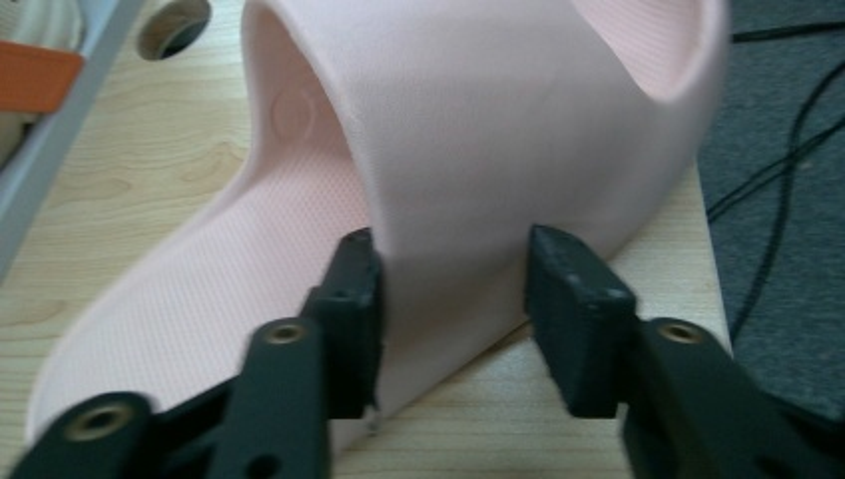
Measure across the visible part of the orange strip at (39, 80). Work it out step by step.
Physical size ≈ 3.1 cm
Opposite edges: (38, 112), (42, 49)
Size in the image = √((42 - 38)² + (112 - 49)²) = 63 px
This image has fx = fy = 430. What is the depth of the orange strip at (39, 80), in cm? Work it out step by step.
Distance = focal length · physical size / size in the image = 430 · 3.1 / 63 = 21.2 cm
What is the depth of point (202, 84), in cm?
21.9
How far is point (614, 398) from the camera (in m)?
0.075
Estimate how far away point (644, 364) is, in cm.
6.5
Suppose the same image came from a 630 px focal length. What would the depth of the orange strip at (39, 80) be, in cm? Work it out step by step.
Distance = focal length · physical size / size in the image = 630 · 3.1 / 63 = 31.0 cm
